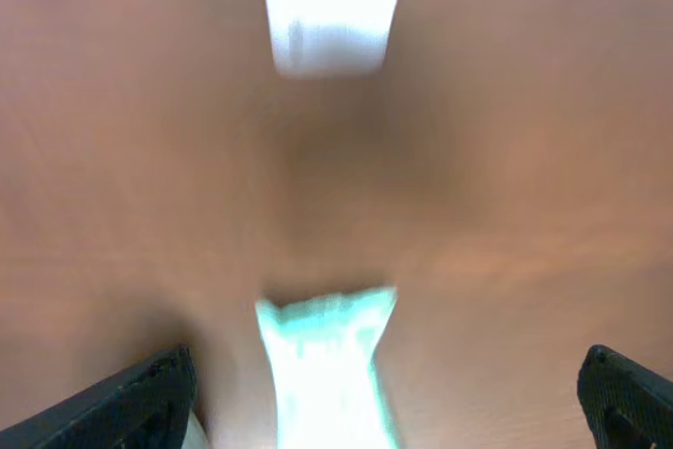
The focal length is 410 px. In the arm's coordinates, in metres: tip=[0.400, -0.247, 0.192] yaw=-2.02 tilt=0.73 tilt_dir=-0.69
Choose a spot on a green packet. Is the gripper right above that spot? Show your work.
Green packet: pixel (323, 331)
Going straight down, the gripper lands at: (321, 342)
Gap right in the image ~ 0.001 m
Gap up in the image ~ 0.007 m
Image right, in the arm's axes = (cos(yaw), sin(yaw)) = (cos(-2.02), sin(-2.02)) = (-0.434, -0.901)
Image up, in the arm's axes = (-sin(yaw), cos(yaw)) = (0.901, -0.434)
Move = gap right * image right + gap up * image up = 0.001 * (-0.434, -0.901) + 0.007 * (0.901, -0.434) = (0.006, -0.004) m
Target = tip + move = (0.400, -0.247) + (0.006, -0.004) = (0.406, -0.251) m
Length of the move = sqrt(0.006**2 + (-0.004)**2) = 0.007 m
Lined up (within 0.02 m)? 0.007 < 0.02, so yes
